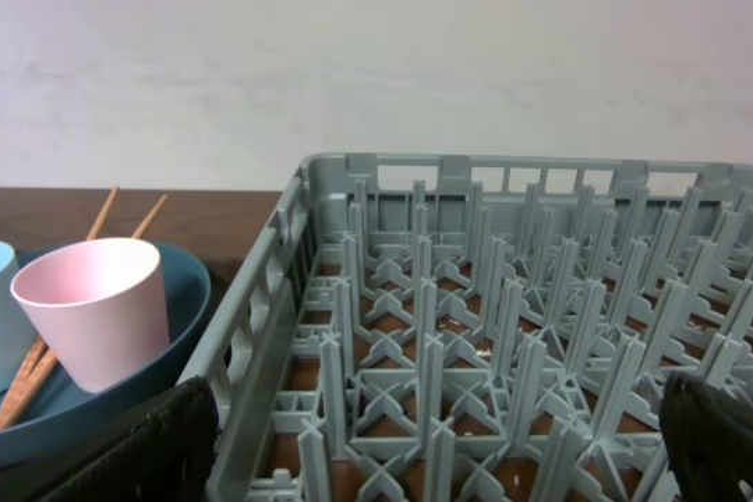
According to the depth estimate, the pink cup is 258 millimeters from the camera.
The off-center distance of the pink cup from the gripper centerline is 188 millimeters left.
